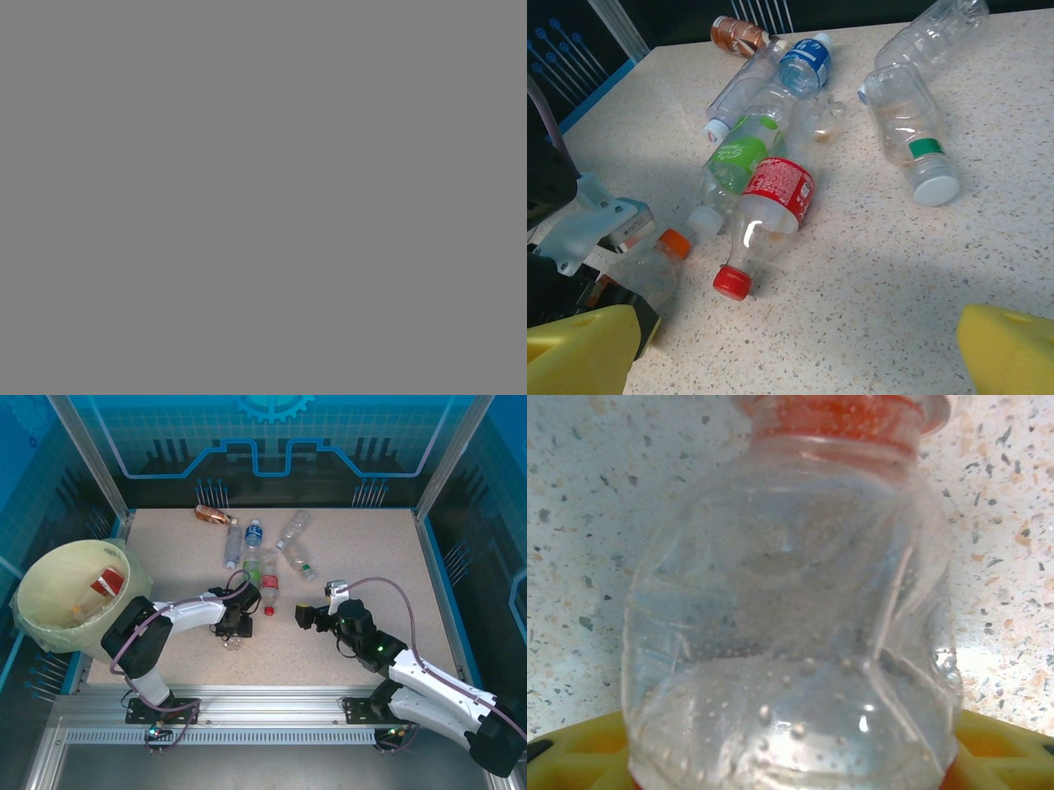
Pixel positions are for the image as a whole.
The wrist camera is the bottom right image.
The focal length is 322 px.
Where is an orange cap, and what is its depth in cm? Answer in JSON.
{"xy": [835, 415], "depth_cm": 6.6}
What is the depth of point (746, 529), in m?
0.072
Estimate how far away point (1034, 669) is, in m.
0.089
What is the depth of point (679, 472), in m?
0.074
